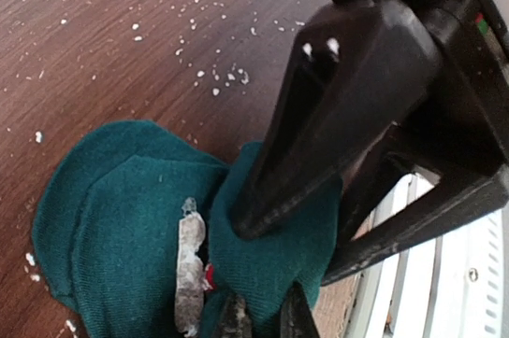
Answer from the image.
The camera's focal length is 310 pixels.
In this image, the dark teal sock at (115, 221) sits on the gripper's left.
In the gripper's forward direction, the gap from the tips to the dark teal sock at (115, 221) measures 14 mm.
